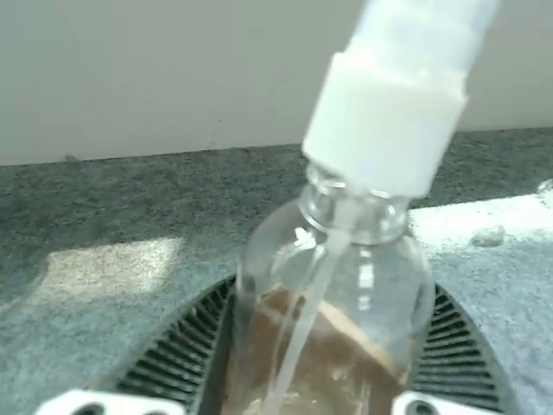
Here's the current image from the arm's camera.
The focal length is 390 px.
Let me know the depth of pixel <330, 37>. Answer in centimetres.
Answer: 26.5
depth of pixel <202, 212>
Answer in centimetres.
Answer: 23.4
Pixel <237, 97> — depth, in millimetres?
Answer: 276
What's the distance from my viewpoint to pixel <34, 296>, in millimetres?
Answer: 182
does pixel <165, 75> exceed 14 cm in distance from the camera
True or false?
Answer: True.
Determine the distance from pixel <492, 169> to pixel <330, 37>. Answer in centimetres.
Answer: 14.9
